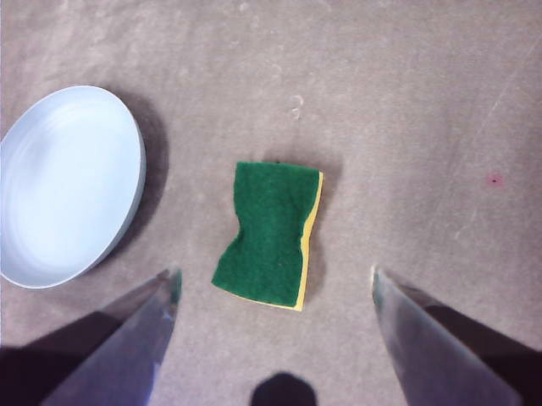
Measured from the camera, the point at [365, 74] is 31.2 cm away.
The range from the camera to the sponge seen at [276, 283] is 26.1 cm.
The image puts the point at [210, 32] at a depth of 37.9 cm.
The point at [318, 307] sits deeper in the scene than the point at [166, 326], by 16.8 cm.
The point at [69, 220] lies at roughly 37.6 cm from the camera.
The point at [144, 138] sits 37.6 cm from the camera.
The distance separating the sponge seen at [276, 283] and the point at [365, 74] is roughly 18.3 cm.
